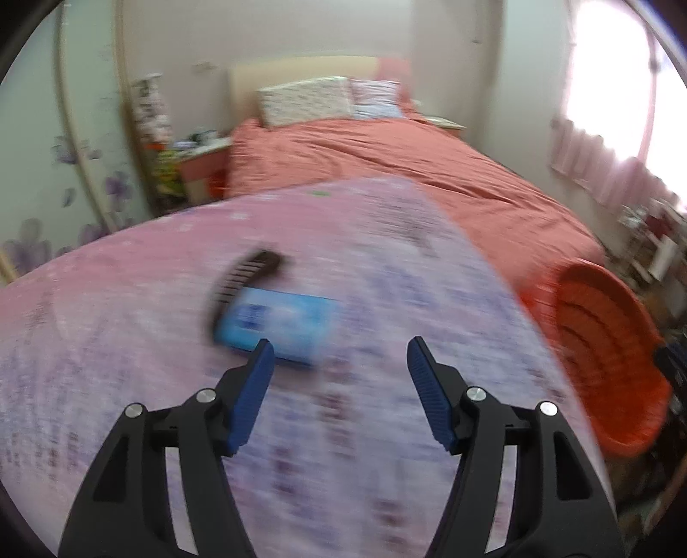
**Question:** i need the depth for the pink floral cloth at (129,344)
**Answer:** approx. 17.7 cm

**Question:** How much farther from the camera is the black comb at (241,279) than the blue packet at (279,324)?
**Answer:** approx. 3.0 cm

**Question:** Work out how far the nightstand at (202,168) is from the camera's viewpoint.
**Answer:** approx. 157.9 cm

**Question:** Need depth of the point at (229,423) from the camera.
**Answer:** approx. 6.5 cm

